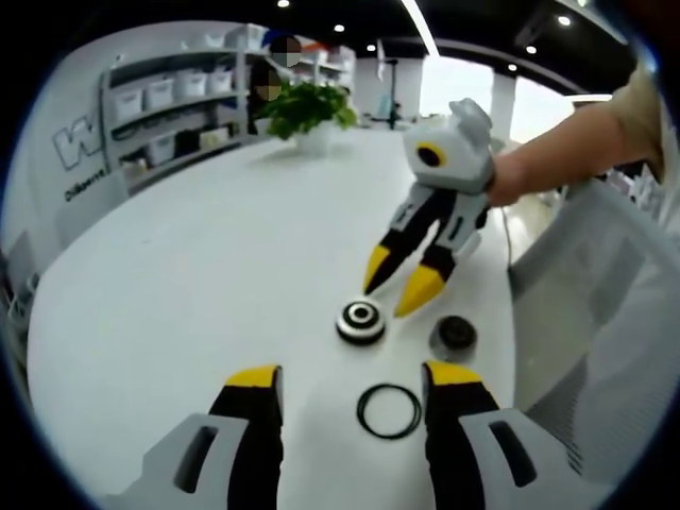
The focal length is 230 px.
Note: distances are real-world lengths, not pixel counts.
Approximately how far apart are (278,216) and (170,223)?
0.26 m

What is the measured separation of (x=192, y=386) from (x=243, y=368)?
0.176 feet

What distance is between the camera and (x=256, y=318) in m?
0.20

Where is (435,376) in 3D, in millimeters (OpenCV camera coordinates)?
(39, 52, 86)

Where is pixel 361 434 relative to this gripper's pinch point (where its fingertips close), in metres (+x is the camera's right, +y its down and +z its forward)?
(0.006, 0.062, 0.008)

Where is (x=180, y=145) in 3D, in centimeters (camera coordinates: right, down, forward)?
(-158.7, -109.7, 149.3)

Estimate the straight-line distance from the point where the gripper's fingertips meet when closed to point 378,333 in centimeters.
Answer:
6.7

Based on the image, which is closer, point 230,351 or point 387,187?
point 230,351

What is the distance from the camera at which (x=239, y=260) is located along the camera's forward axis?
10.66 inches

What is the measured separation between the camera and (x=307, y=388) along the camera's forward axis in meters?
0.15

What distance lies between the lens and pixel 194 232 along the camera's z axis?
0.33 meters

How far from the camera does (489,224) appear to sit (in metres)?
0.36

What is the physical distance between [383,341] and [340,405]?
68mm

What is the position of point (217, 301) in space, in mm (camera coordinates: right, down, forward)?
(-142, 44, 215)

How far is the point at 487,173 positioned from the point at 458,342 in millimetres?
148

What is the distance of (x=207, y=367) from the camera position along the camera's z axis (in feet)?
0.51

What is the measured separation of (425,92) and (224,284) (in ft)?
18.73

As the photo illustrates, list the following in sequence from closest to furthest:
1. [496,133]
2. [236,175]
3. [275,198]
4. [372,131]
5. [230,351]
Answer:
[230,351]
[275,198]
[236,175]
[372,131]
[496,133]

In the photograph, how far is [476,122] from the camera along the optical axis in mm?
133

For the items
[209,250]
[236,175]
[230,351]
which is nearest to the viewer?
[230,351]

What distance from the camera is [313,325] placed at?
198mm

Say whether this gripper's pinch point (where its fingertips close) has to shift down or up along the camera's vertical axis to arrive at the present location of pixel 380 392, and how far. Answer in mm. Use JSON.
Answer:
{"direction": "down", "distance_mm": 41}

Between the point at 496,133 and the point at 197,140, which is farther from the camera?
the point at 496,133

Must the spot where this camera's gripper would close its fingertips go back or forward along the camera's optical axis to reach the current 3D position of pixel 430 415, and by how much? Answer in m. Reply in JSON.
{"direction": "back", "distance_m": 0.047}

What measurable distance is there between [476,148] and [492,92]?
5.70 meters

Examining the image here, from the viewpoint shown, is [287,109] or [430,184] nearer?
[430,184]

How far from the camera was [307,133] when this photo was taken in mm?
689
